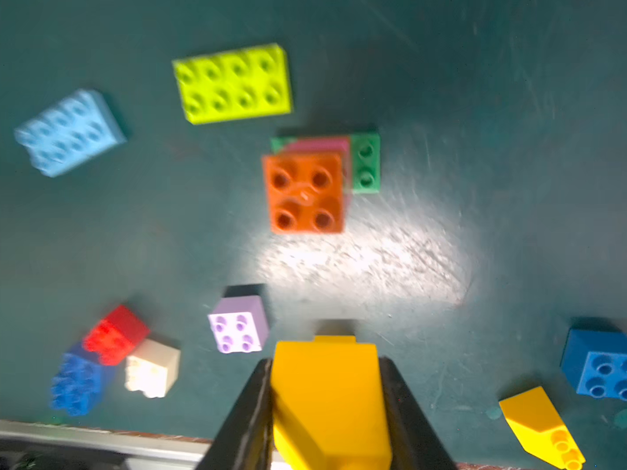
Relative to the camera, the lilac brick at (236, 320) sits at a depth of 208 millimeters.
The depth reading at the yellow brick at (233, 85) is 169 millimeters.
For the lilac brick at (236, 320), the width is 40 millimeters.
